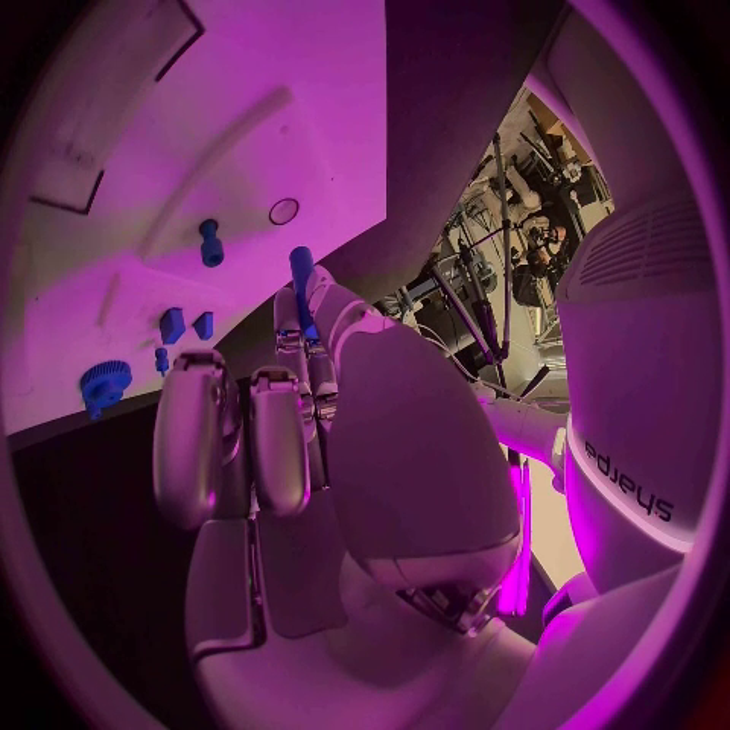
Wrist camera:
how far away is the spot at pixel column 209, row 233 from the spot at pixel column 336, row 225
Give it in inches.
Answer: 4.7 in
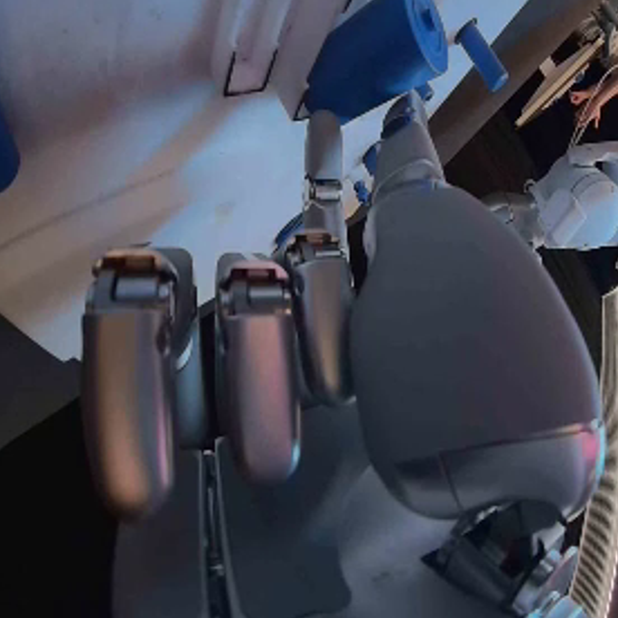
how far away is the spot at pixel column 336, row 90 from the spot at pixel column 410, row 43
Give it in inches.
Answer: 1.4 in
